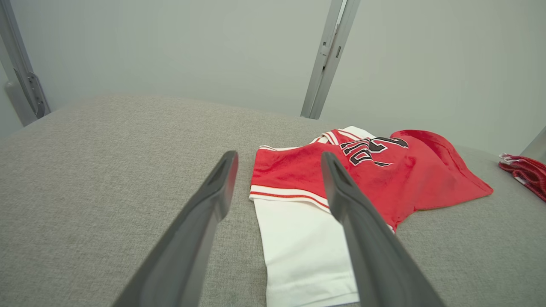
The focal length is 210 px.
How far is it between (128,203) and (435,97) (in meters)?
0.955

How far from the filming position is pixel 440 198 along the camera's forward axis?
0.286 m

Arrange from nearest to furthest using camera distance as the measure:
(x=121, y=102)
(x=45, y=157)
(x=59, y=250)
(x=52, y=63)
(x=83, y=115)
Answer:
(x=59, y=250)
(x=45, y=157)
(x=83, y=115)
(x=121, y=102)
(x=52, y=63)

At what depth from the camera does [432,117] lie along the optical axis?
78.6cm

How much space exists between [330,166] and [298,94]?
27.10 inches

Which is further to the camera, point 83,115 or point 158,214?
point 83,115

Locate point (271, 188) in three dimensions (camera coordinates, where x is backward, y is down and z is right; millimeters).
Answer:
(-246, 41, -1)

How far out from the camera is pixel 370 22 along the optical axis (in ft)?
1.993

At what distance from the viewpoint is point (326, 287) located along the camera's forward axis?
0.179 meters

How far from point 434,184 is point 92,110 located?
0.556m

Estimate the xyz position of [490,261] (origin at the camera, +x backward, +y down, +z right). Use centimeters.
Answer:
(-23.2, 12.9, 25.6)

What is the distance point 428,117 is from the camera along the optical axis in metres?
0.786

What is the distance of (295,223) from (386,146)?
20.1cm

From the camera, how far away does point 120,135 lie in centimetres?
29.3

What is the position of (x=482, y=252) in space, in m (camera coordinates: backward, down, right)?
(-0.239, 0.121, 0.253)

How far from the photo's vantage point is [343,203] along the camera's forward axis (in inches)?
3.08

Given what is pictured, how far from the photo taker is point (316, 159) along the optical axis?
27.9cm

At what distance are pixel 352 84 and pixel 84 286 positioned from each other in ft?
2.580

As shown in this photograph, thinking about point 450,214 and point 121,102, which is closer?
point 450,214

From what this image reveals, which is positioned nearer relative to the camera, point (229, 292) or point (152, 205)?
point (229, 292)

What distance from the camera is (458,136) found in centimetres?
83.3

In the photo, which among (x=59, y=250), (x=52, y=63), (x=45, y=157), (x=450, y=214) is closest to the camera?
(x=59, y=250)

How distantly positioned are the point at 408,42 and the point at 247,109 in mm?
586
